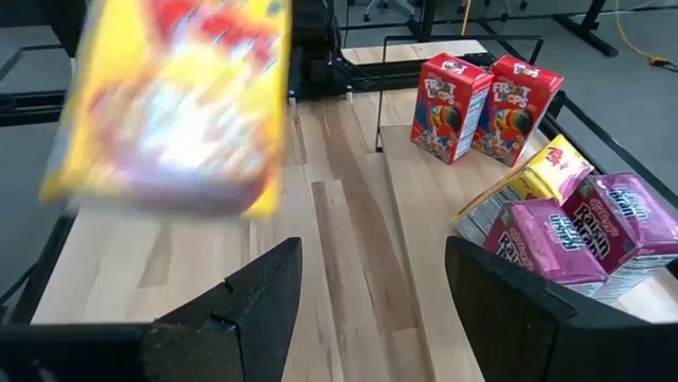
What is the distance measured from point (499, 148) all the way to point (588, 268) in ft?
0.867

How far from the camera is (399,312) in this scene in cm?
37.4

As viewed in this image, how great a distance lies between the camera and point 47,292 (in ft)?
1.257

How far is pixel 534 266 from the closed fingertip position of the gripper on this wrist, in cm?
17.7

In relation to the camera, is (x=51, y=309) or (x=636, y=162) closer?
(x=51, y=309)

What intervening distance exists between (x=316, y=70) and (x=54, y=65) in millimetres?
2857

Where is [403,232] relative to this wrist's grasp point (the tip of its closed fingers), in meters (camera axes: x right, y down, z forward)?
(0.055, 0.028, 0.284)

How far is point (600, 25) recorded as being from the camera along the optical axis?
3.007 meters

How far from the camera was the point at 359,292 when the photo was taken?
0.390 m

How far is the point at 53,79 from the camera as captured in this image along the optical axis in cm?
234.6

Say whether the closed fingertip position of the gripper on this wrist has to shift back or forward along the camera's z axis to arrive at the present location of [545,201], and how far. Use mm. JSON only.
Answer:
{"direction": "forward", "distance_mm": 150}

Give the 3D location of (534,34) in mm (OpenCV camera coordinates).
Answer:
(1616, -1350, 2929)

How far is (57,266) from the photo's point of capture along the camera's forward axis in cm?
40.5

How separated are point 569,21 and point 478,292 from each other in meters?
3.903

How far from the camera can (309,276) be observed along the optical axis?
1.321ft

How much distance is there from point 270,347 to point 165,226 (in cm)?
43.2

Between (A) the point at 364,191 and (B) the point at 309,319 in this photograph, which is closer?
(B) the point at 309,319

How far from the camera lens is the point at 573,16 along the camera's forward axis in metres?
3.159

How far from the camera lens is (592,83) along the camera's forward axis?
7.821 ft

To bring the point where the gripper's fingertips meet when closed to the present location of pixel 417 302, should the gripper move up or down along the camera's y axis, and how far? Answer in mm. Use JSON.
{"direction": "down", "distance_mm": 90}

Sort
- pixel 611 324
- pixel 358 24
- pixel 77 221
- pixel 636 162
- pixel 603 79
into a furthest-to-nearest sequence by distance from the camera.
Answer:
pixel 358 24, pixel 603 79, pixel 636 162, pixel 77 221, pixel 611 324

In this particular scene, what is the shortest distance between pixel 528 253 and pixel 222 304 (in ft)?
0.768

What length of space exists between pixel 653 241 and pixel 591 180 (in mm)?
62

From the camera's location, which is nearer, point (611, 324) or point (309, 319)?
point (611, 324)

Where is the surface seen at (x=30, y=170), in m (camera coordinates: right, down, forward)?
(-0.474, -0.033, 0.512)

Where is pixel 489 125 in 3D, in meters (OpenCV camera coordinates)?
(0.189, -0.087, 0.452)

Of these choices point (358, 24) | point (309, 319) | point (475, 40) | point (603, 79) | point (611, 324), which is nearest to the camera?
point (611, 324)
